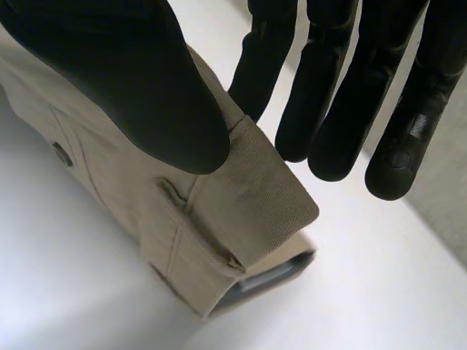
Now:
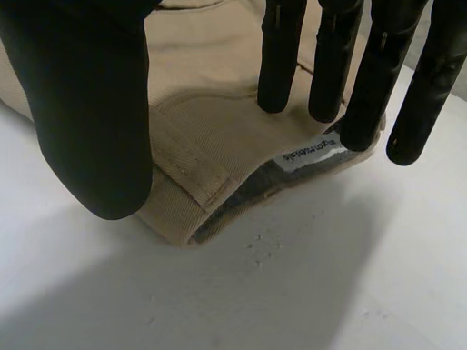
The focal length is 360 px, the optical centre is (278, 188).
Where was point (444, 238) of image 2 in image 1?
[341, 328]
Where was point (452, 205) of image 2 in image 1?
[356, 305]
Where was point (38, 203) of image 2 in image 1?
[106, 267]
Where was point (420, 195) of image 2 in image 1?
[336, 294]
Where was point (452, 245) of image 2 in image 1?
[343, 334]
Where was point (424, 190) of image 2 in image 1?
[341, 290]
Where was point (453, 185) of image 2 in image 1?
[364, 289]
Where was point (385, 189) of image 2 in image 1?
[313, 286]
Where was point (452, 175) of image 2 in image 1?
[366, 280]
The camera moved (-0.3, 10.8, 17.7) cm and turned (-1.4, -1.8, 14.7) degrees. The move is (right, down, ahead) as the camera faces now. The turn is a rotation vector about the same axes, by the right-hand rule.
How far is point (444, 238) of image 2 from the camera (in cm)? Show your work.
Match in image 1: (341, 328)
Lens distortion: small
Corrected for the turn = (341, 328) rotated by (1.4, 1.8, -14.7) degrees = (384, 297)
Parallax in x = 384 - 444 = -60 px
Pixels from centre = 384 - 278 = 106 px
Depth = (focal length * move right - pixels from centre * move ahead) / parallax = (360 * (-0.3) - 106 * 17.7) / (-60) = (-108 - 1876.2) / (-60) = -1984.2 / (-60) = 33.1 cm
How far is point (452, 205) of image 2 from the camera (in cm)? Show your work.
Match in image 1: (356, 305)
Lens distortion: small
Corrected for the turn = (356, 305) rotated by (1.4, 1.8, -14.7) degrees = (393, 271)
Parallax in y = 271 - 205 = 66 px
Pixels from centre = 271 - 188 = 83 px
Depth = (focal length * move down - pixels from centre * move ahead) / parallax = (360 * 10.8 - 83 * 17.7) / 66 = (3888 - 1469.1) / 66 = 2418.9 / 66 = 36.6 cm
